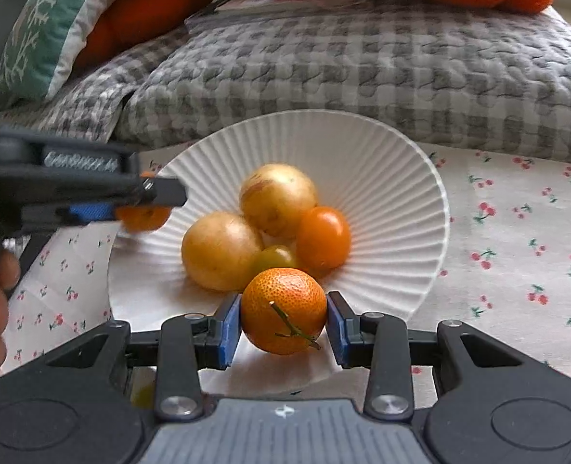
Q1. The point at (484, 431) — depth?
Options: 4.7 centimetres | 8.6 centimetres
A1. 4.7 centimetres

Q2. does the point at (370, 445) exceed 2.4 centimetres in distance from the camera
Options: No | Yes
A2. Yes

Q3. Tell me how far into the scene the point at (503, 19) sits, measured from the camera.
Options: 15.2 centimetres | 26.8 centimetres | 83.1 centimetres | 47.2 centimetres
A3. 26.8 centimetres

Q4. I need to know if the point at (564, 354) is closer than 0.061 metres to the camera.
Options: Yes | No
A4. No

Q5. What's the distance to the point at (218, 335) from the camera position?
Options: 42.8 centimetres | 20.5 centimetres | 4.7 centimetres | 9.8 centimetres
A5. 9.8 centimetres

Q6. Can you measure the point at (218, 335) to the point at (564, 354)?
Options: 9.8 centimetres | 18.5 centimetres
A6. 18.5 centimetres

